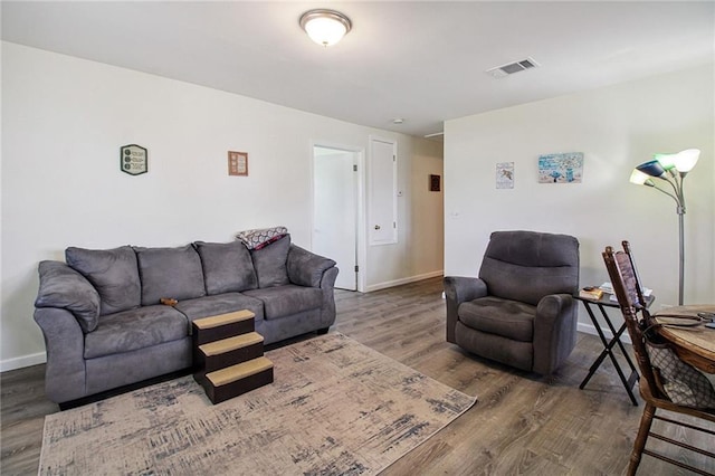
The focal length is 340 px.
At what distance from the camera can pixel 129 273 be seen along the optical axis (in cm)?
278

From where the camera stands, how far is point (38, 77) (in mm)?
2666

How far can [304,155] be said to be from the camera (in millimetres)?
4352

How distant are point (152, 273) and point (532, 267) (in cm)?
333

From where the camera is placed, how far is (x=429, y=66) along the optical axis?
2.91 meters

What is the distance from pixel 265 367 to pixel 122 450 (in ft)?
2.90

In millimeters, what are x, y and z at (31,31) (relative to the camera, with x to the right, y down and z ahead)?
(-2317, -1467, 2396)

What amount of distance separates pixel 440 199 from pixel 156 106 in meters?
4.81

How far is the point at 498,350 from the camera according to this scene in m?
2.62

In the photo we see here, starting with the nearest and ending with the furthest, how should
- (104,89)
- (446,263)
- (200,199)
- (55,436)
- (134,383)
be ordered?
1. (55,436)
2. (134,383)
3. (104,89)
4. (200,199)
5. (446,263)

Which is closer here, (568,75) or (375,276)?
(568,75)

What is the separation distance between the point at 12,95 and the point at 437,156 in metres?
5.57

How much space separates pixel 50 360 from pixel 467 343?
2.89 m

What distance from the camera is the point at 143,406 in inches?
85.6

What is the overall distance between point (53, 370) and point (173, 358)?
2.20 feet

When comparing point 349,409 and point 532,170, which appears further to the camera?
point 532,170

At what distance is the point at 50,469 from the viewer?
5.34 ft

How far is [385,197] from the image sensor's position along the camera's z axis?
5.38 m

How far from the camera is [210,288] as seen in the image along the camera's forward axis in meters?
3.17

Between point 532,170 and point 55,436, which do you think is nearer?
point 55,436

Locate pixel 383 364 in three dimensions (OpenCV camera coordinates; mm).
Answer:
(214, 1032, 2742)

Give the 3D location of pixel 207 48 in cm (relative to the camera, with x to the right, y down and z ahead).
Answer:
(-117, -147, 262)

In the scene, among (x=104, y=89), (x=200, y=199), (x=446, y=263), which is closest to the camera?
(x=104, y=89)
